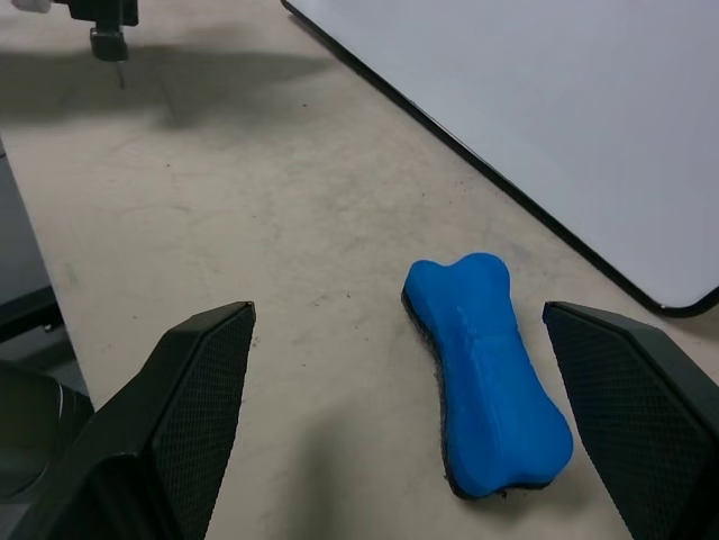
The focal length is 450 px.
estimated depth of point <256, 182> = 8 in
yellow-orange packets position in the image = yellow-orange packets not found
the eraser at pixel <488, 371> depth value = 5 in
